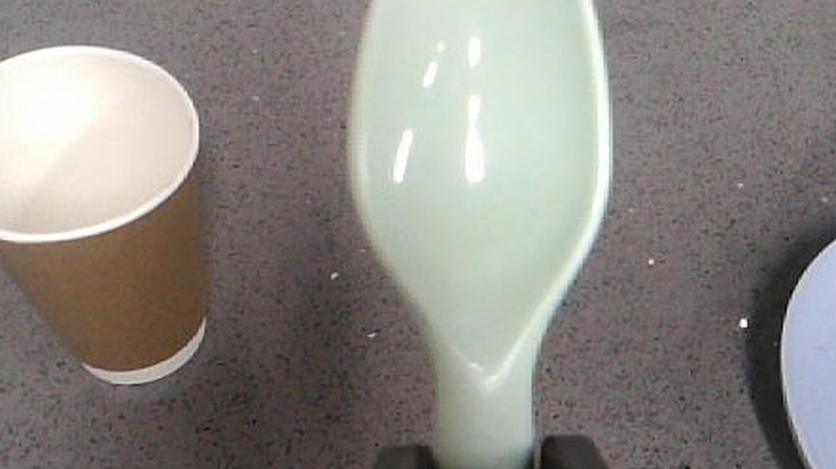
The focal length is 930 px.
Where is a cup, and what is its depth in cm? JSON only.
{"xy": [74, 205], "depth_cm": 37.4}
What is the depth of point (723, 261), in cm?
48.4
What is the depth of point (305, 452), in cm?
40.5
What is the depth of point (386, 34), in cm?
12.0
